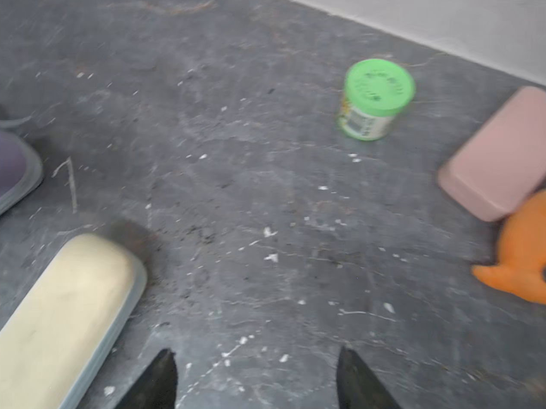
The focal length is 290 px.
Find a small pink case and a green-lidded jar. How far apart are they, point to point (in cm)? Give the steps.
Small pink case: pixel (504, 161), depth ≈ 28.6 cm
Green-lidded jar: pixel (377, 93), depth ≈ 29.6 cm
Difference across the image ≈ 13.9 cm
Depth difference = 29.6 − 28.6 = 1.0 cm
Total distance = √(difference across the image² + depth difference²) = √(13.9² + 1.0²) = 13.9 cm
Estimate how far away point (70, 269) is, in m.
0.230
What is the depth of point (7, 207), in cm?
29.1
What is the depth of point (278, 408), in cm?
22.6
